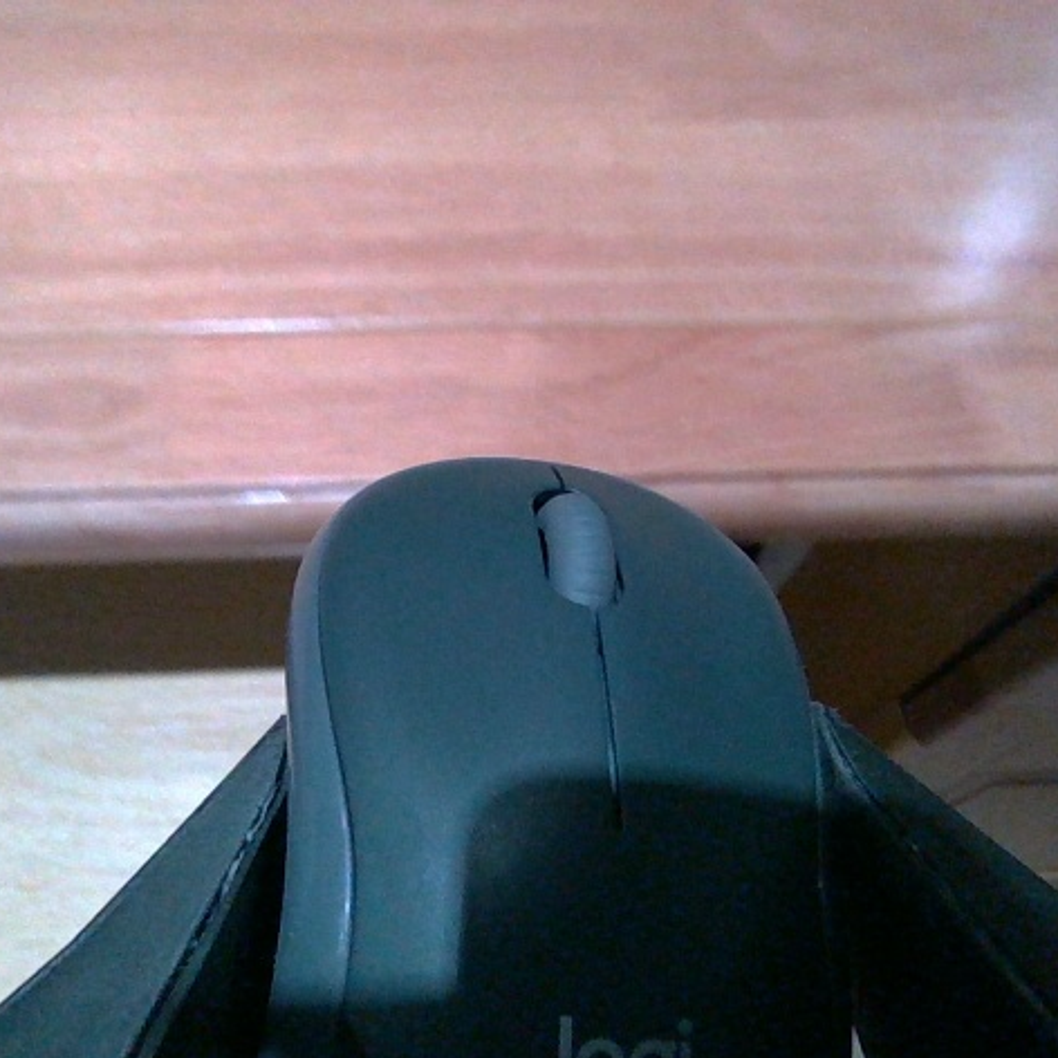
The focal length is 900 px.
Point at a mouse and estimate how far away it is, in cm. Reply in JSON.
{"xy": [554, 868], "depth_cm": 7.1}
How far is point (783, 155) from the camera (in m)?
0.24
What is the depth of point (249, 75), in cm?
25.8
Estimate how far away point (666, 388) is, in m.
0.19
